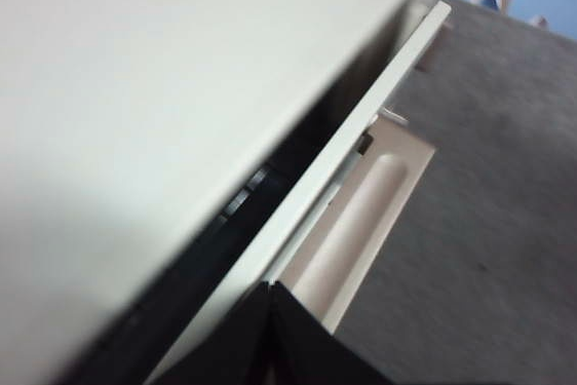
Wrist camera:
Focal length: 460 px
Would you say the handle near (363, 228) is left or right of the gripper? Right
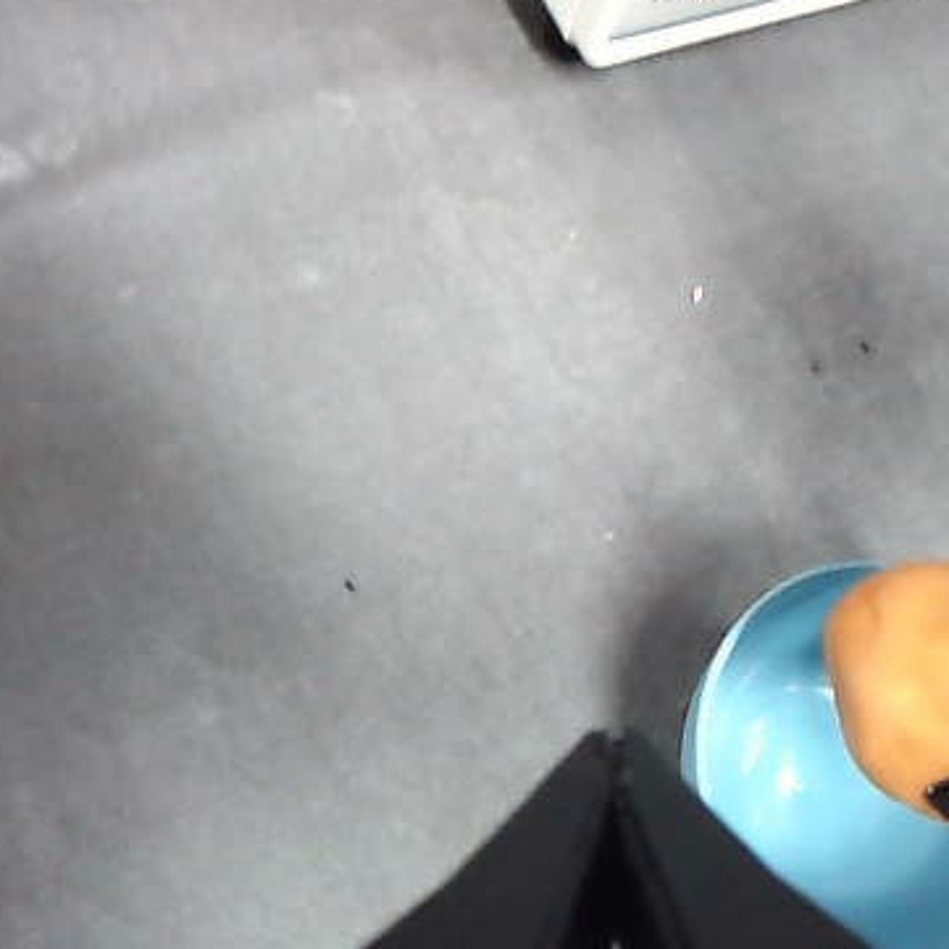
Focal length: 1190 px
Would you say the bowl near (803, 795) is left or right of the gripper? Right
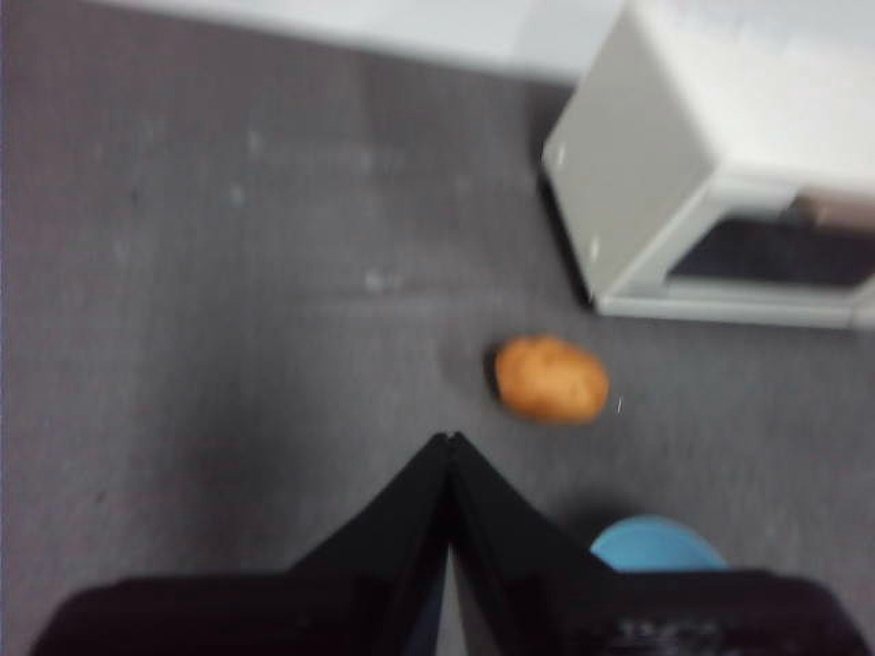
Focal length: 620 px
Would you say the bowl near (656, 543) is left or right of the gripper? Right
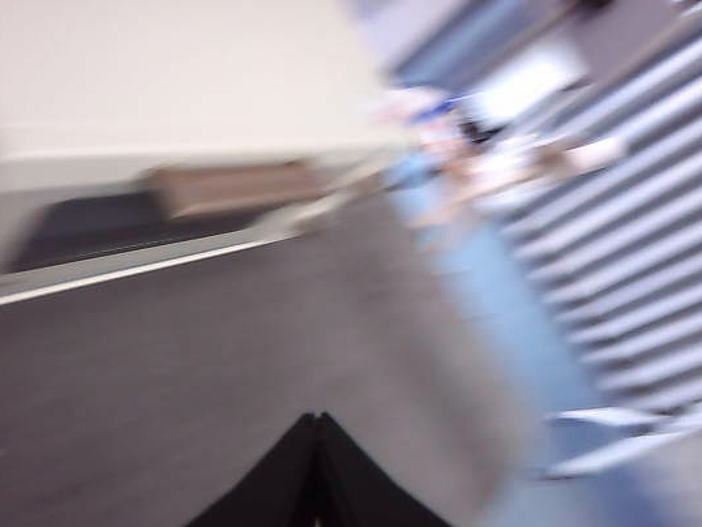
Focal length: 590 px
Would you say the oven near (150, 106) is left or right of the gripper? Left
